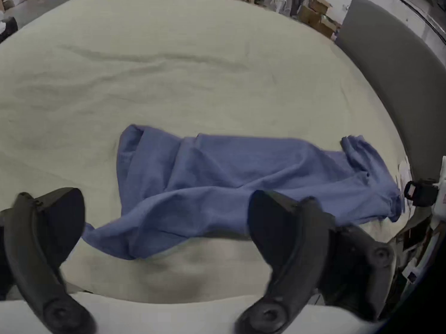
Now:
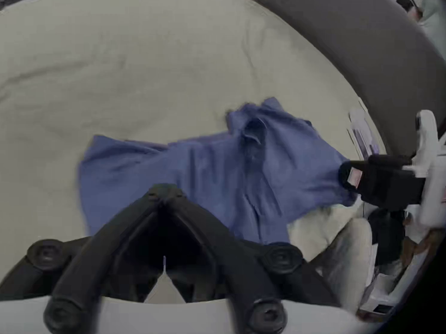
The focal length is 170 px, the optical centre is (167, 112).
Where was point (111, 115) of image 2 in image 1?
[279, 115]
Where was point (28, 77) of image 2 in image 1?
[188, 59]
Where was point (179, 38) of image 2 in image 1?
[300, 68]
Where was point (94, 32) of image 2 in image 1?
[234, 40]
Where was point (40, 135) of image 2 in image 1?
[225, 115]
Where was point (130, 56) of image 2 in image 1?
[274, 72]
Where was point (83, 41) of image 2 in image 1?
[229, 45]
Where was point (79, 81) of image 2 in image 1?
[244, 80]
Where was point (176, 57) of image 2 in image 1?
[304, 84]
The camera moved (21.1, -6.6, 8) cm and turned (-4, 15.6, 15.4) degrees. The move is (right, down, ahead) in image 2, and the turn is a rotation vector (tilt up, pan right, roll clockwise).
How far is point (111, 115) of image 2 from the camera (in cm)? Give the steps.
In image 1: (279, 115)
Lens distortion: too large to triangulate
Depth by eye ≈ 25.2 cm
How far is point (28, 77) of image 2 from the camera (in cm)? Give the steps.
In image 1: (188, 59)
Lens distortion: too large to triangulate
Depth by eye ≈ 28.4 cm
